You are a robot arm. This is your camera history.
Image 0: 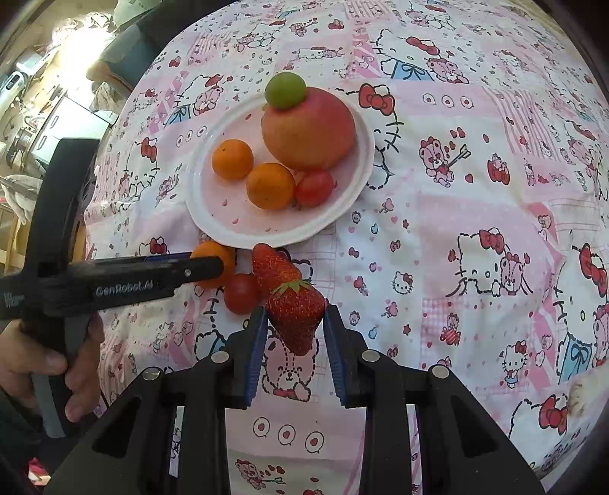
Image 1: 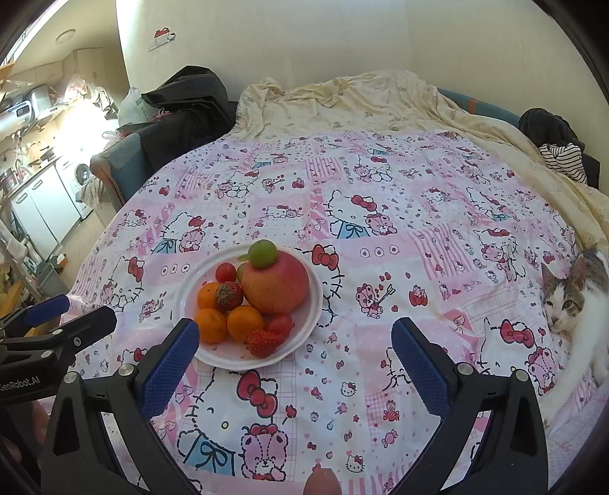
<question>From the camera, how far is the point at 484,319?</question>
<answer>21.0 centimetres</answer>
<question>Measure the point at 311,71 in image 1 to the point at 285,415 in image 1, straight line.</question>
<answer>167.5 centimetres</answer>
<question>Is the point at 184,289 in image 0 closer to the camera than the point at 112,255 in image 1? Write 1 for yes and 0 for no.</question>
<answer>1</answer>
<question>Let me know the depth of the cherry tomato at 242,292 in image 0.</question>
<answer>17.9 centimetres</answer>
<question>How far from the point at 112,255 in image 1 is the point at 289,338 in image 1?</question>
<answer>37.6 centimetres</answer>
